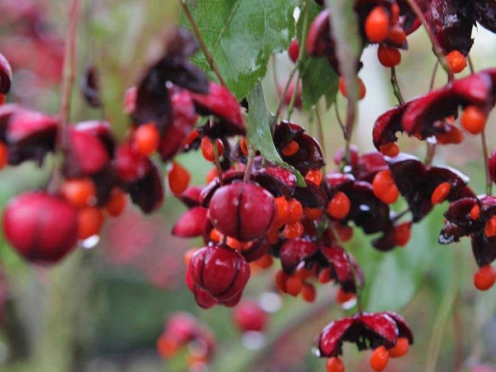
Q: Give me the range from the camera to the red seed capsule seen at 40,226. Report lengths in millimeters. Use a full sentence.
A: Along the camera's viewing axis, the red seed capsule seen at 40,226 is 168 mm out.
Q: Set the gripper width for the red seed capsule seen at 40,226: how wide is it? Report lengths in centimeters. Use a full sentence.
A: The real-world width of the red seed capsule seen at 40,226 is close to 1.3 cm.
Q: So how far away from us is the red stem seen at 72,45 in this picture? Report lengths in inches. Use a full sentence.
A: Relative to the camera, the red stem seen at 72,45 sits at a depth of 6.8 in.
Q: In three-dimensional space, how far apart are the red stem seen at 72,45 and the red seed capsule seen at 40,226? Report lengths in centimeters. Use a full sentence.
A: Taking depth into account, the red stem seen at 72,45 and the red seed capsule seen at 40,226 are 3.1 cm apart.
